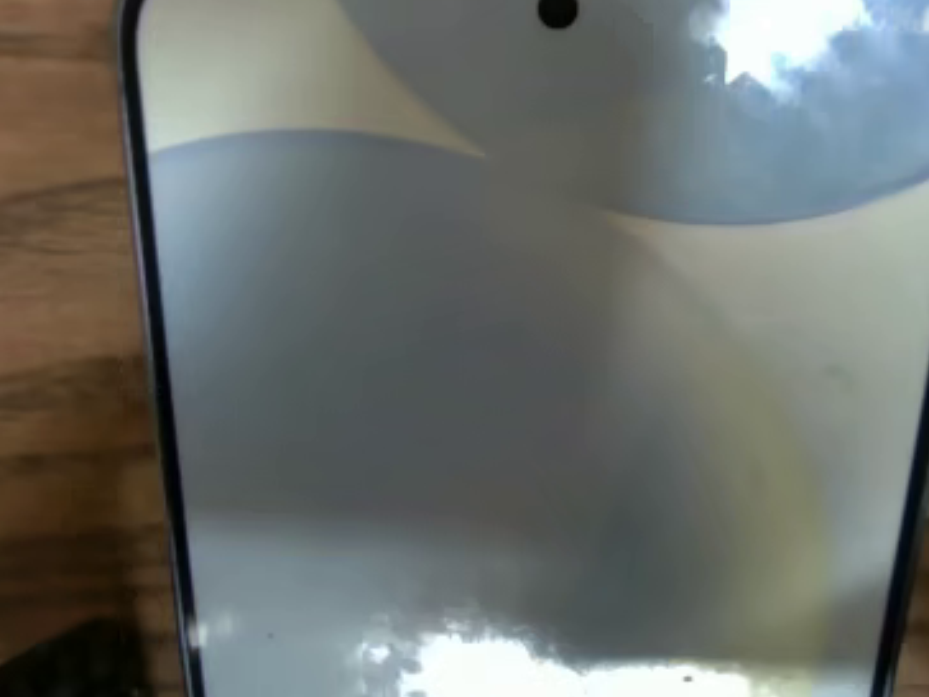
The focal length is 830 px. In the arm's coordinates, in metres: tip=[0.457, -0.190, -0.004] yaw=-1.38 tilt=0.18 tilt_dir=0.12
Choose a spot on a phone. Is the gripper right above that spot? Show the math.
Phone: at (557, 179)
Where the gripper would land: (519, 662)
Gap right in the image ≈ 0.003 m
Gap up in the image ≈ 0.054 m
Image right, in the arm's axes = (cos(yaw), sin(yaw)) = (cos(-1.38), sin(-1.38)) = (0.190, -0.982)
Image up, in the arm's axes = (-sin(yaw), cos(yaw)) = (0.982, 0.190)
Move = gap right · image right + gap up · image up = 0.003 · (0.190, -0.982) + 0.054 · (0.982, 0.190) = (0.054, 0.007) m
Goal = tip + move = (0.457, -0.190) + (0.054, 0.007) = (0.511, -0.183) m
Length of the move = √(0.054² + 0.007²) = 0.054 m
Lined up (within 0.02 m)? 0.054 ≥ 0.02, so no
